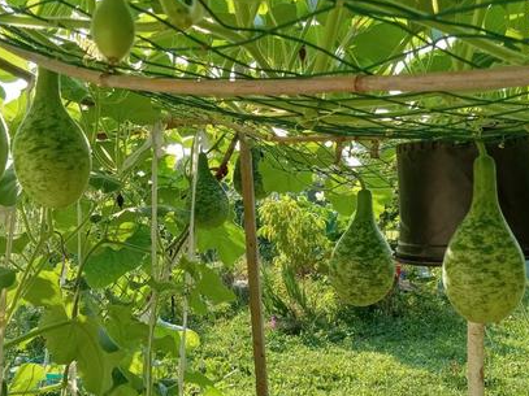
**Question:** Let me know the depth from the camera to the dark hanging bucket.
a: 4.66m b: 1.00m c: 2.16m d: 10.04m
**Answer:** c

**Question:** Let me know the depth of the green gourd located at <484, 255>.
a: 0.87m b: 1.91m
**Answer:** b

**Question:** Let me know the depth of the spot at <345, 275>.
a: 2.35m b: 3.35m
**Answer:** a

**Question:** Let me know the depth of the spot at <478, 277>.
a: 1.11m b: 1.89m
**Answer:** b

